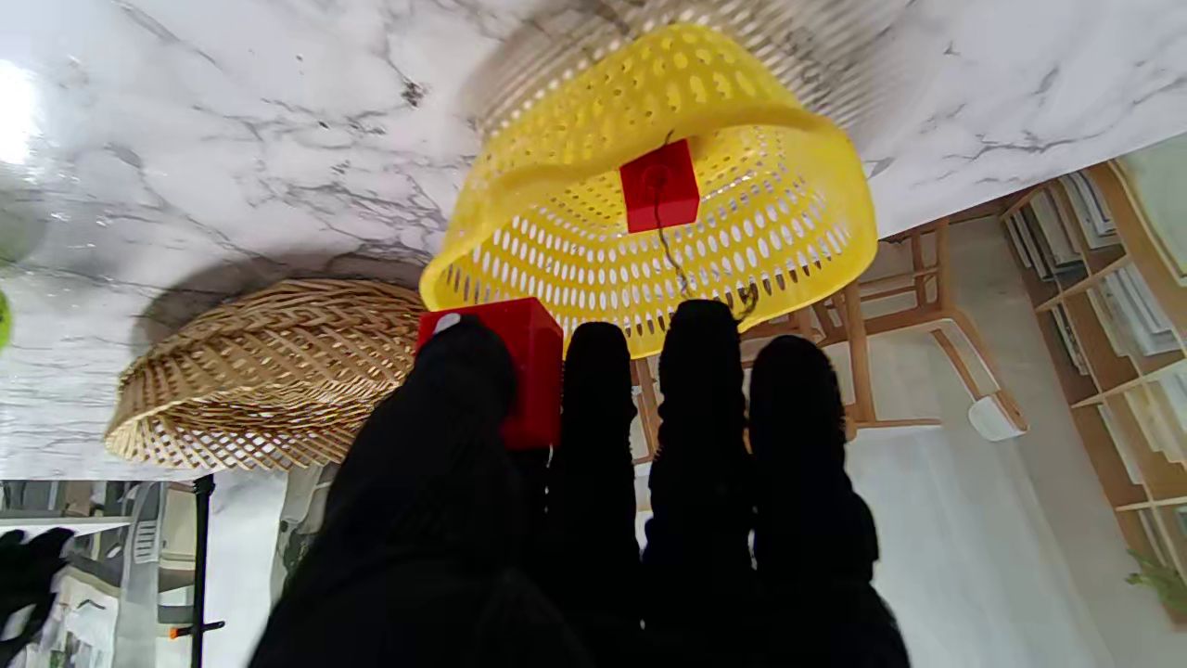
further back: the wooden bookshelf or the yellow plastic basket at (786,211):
the wooden bookshelf
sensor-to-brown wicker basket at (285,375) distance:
10.3 inches
